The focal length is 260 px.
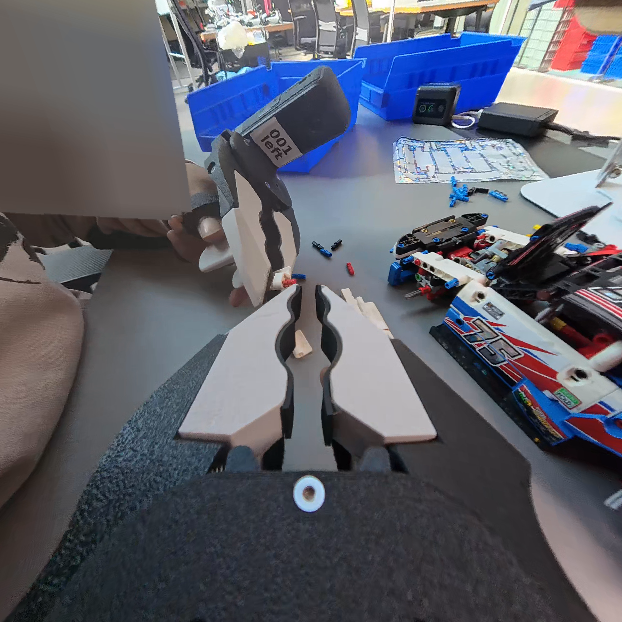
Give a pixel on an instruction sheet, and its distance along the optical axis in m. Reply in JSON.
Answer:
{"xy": [464, 161], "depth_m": 0.410}

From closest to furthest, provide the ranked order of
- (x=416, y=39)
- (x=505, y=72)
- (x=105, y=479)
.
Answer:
(x=105, y=479) → (x=505, y=72) → (x=416, y=39)

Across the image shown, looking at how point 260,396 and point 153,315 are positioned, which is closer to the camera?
point 260,396

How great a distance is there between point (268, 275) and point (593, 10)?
37.0 centimetres

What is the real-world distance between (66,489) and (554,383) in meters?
0.292

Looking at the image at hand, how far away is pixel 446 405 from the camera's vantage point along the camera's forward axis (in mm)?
71

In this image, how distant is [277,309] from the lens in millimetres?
110

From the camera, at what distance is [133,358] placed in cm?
21.9

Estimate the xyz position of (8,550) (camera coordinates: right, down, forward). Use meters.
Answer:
(-0.165, 0.130, 0.142)

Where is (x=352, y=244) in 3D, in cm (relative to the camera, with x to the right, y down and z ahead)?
(4.7, -7.6, 29.7)

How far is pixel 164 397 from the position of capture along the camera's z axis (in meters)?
0.072

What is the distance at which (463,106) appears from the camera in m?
0.583

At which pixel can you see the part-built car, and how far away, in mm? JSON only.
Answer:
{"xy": [521, 336], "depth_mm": 156}

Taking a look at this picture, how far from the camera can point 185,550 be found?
43 millimetres

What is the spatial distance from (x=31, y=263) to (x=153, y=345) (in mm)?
122

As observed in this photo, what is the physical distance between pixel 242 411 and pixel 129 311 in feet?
0.808

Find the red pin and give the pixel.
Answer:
(288,282)

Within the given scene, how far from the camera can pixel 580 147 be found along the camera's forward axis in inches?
16.21

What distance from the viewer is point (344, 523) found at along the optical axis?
46 mm

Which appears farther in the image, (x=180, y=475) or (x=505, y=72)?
(x=505, y=72)
